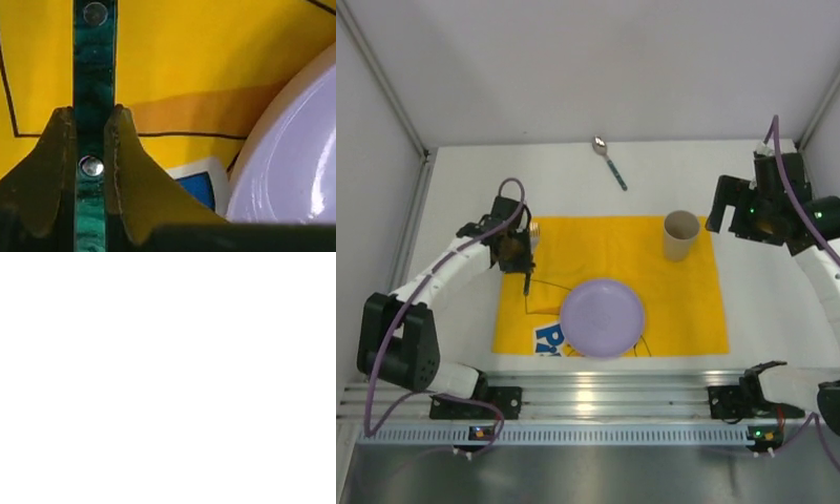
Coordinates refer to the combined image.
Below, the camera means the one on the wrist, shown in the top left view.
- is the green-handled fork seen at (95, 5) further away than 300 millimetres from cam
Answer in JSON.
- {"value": false}
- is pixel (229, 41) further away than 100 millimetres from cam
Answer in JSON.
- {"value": true}
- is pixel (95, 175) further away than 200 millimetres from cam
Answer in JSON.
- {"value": false}
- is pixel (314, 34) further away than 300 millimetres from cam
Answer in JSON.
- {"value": false}
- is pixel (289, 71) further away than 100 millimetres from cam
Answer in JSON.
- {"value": true}
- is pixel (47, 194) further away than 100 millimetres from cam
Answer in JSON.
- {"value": false}
